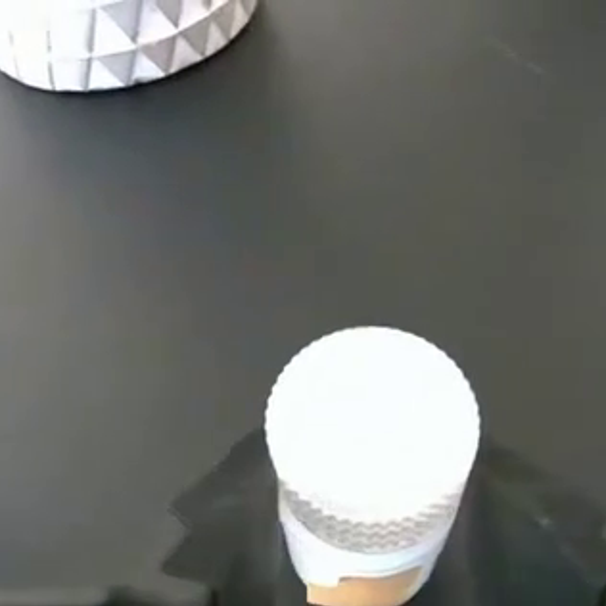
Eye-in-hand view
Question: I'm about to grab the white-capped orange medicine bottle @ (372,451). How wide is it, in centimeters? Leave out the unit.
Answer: 2.8

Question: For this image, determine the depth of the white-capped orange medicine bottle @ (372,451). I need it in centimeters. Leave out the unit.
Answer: 9.0

